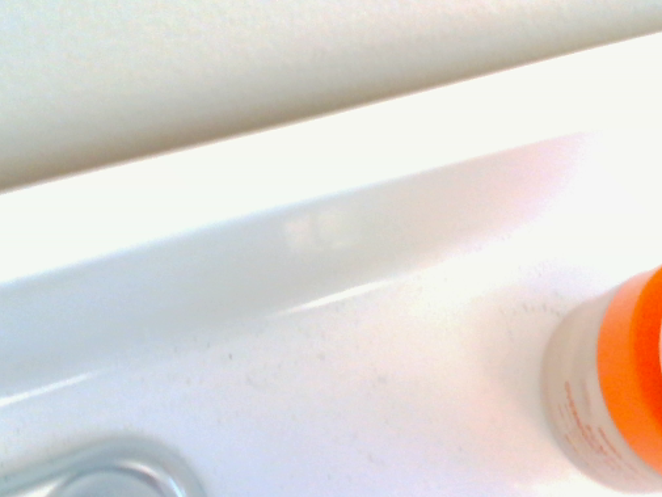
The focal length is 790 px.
Operator: Find the distance between point (108, 466) and the camera. Give it in mm.
Robot: 391
Operator: Point (29, 384) — depth, in mm?
Robot: 399
Operator: For this image, determine the depth of point (3, 396). Give it in mm.
Robot: 397
Operator: Estimate depth: point (70, 466). Give it in mm.
Robot: 391
Operator: Not the pixel distance, the real one: how far is point (70, 466) from point (108, 466), in mm?
Robot: 18
